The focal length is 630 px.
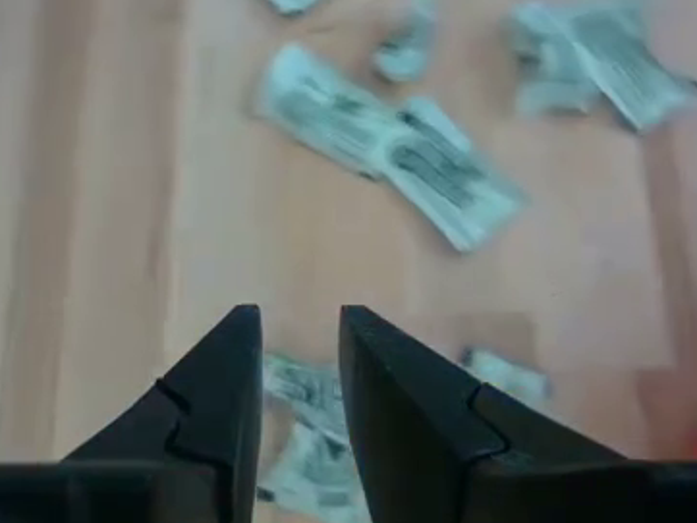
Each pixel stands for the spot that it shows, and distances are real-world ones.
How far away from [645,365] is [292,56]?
0.562 feet

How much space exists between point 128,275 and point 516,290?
0.146 meters

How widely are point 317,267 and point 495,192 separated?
7.1 cm

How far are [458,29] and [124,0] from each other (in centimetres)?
15.1

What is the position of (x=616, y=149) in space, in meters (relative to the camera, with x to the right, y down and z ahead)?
(0.097, -0.041, 0.245)

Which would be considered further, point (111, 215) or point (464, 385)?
point (111, 215)

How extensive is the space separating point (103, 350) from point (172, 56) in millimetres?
130

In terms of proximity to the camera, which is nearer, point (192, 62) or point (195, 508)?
point (195, 508)

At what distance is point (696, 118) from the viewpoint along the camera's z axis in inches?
9.68

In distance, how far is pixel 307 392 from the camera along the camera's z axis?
21.9cm

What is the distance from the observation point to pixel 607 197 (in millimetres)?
241

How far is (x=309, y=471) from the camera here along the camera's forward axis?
0.718ft

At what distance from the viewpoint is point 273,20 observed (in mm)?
268

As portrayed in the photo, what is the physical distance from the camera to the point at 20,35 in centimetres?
27.5

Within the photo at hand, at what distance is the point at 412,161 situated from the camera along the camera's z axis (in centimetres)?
24.6

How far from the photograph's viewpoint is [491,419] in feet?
0.237

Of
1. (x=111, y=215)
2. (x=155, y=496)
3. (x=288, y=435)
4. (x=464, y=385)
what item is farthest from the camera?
(x=111, y=215)

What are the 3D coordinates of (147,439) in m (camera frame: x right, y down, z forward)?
(-0.020, 0.018, 0.061)

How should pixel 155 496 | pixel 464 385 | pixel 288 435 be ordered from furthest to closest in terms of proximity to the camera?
pixel 288 435 → pixel 464 385 → pixel 155 496

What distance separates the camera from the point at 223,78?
26.2cm

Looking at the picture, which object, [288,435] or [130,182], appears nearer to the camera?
[288,435]

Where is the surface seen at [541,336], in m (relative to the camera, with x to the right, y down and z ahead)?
(0.065, 0.025, 0.230)

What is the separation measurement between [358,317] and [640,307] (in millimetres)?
157
